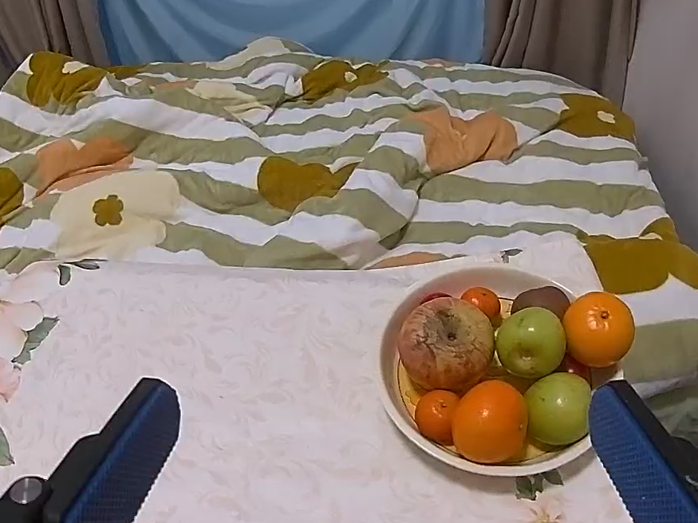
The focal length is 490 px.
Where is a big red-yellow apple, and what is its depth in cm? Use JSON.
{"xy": [448, 344], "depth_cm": 34.3}
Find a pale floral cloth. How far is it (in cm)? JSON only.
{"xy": [299, 500], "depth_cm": 31.6}
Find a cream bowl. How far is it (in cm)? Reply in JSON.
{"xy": [403, 420], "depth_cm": 33.0}
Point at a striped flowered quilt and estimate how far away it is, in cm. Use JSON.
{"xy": [261, 174], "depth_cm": 85.7}
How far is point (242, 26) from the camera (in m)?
1.48
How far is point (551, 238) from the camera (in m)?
0.71
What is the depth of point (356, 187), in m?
0.79
